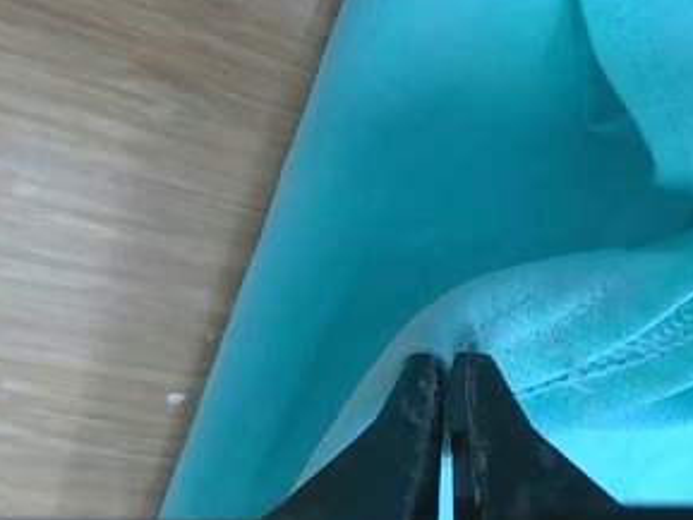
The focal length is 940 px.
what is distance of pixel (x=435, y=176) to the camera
Looks like 21.0 centimetres.

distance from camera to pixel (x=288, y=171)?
That's 20.6 centimetres.

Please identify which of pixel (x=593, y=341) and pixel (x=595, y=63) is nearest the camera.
Pixel (x=593, y=341) is closer.

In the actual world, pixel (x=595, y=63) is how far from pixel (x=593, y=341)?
Just about 7.5 centimetres.

